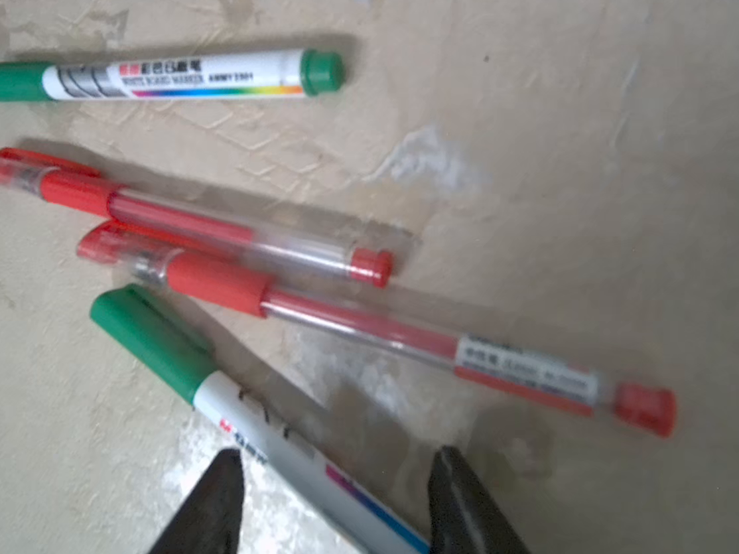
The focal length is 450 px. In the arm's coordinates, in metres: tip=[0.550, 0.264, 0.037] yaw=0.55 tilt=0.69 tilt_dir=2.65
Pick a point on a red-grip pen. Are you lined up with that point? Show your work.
Red-grip pen: at (493, 365)
Going straight down, the gripper lands at: (345, 467)
Gap right in the picture ≈ 0.032 m
Gap up in the picture ≈ 0.024 m
Picture right, in the arm's axes = (cos(yaw), sin(yaw)) = (cos(0.55), sin(0.55)) = (0.853, 0.523)
Picture up, in the arm's axes = (-sin(yaw), cos(yaw)) = (-0.523, 0.853)
Move = gap right × picture right + gap up × picture up = 0.032 × (0.853, 0.523) + 0.024 × (-0.523, 0.853) = (0.015, 0.037) m
New position = tip + move = (0.550, 0.264) + (0.015, 0.037) = (0.565, 0.301) m
Distance to move = √(0.015² + 0.037²) = 0.040 m
Lined up (within 0.02 m)? 0.040 ≥ 0.02, so no
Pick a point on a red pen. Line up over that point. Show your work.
Red pen: at (73, 185)
Going straight down, the gripper lands at: (345, 467)
Gap right in the picture ≈ -0.086 m
Gap up in the picture ≈ 0.067 m
Picture right, in the arm's axes = (cos(yaw), sin(yaw)) = (cos(0.55), sin(0.55)) = (0.853, 0.523)
Picture up, in the arm's axes = (-sin(yaw), cos(yaw)) = (-0.523, 0.853)
Move = gap right × picture right + gap up × picture up = -0.086 × (0.853, 0.523) + 0.067 × (-0.523, 0.853) = (-0.108, 0.012) m
New position = tip + move = (0.550, 0.264) + (-0.108, 0.012) = (0.442, 0.276) m
Distance to move = √((-0.108)² + 0.012²) = 0.109 m
Lined up to begin with (within 0.02 m)? 0.109 ≥ 0.02, so no
